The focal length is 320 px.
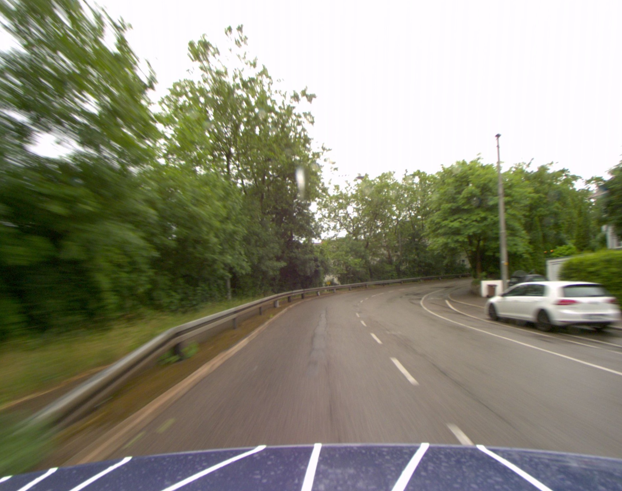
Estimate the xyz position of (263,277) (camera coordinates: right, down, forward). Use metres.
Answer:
(-3.48, 2.42, 23.54)

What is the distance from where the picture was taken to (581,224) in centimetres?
2945

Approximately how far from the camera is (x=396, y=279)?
144 ft

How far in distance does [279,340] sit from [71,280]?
210 inches

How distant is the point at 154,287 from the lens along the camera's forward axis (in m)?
10.9

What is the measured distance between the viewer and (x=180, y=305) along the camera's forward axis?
1297cm

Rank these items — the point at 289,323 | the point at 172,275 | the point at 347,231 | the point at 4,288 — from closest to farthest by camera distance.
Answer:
the point at 4,288 < the point at 289,323 < the point at 172,275 < the point at 347,231

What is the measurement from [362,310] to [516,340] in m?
8.54

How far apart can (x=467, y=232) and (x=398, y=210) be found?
20.2 metres

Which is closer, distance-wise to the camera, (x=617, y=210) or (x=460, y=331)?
(x=460, y=331)

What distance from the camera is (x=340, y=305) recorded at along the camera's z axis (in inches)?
854

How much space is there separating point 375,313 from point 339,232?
31681mm

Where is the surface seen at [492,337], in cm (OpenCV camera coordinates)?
(532, 269, 888)

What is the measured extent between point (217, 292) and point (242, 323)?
5994mm

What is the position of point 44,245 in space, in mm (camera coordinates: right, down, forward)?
(-5704, 22, 6999)

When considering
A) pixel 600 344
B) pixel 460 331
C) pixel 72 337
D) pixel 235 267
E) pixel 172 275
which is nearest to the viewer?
pixel 72 337

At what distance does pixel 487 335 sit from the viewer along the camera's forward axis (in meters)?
9.33

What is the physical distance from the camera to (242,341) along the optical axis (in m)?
8.18

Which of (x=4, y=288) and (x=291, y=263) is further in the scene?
(x=291, y=263)

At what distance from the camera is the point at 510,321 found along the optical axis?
1018 cm

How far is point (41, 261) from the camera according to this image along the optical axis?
244 inches

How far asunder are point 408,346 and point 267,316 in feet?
24.0

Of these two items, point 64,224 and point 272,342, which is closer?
point 64,224
